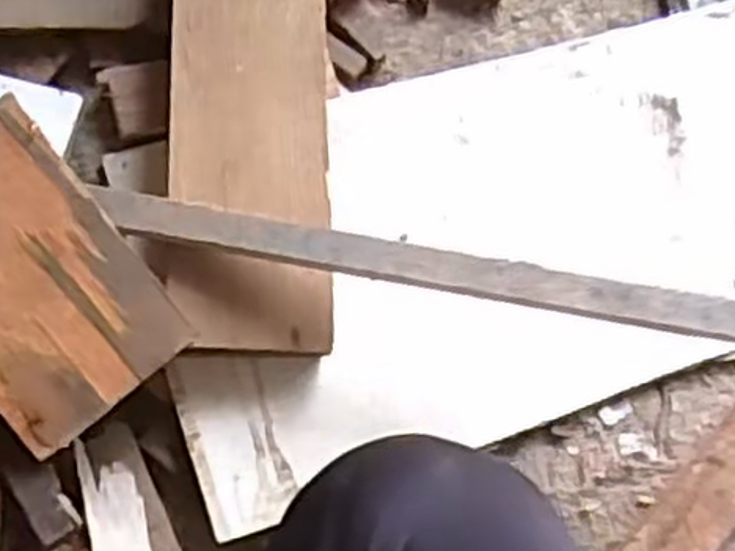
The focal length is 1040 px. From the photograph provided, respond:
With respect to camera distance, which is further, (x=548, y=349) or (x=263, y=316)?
(x=548, y=349)

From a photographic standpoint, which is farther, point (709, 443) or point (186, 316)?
point (709, 443)

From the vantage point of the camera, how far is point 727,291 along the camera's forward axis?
0.79 meters

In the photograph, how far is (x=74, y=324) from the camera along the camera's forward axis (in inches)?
24.07

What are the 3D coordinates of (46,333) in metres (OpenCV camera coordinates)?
(-0.191, 0.035, 0.605)

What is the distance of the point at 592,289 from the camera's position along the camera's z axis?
640 millimetres

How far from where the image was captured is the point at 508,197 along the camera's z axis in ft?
2.54

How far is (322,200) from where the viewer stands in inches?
27.12

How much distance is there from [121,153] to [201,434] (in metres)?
0.20

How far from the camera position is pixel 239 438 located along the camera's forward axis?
2.200 ft

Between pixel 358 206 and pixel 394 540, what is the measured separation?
1.286 ft

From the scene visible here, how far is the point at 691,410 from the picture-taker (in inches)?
30.14

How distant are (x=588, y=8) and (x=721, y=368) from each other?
0.30m

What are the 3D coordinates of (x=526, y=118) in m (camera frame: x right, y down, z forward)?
(0.117, -0.117, 0.793)

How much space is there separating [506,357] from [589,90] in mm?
226

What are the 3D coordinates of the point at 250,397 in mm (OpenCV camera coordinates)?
(-77, 79, 680)

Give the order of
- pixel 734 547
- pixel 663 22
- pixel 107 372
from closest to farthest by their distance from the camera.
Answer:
pixel 107 372 < pixel 734 547 < pixel 663 22

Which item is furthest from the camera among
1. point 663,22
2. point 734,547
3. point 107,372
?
point 663,22

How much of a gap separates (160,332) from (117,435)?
3.30 inches

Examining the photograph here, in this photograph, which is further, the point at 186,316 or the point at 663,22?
the point at 663,22

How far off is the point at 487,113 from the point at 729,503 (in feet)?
1.01

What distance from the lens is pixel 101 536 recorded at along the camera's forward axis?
0.65 m

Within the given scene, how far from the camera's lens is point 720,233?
2.620 feet
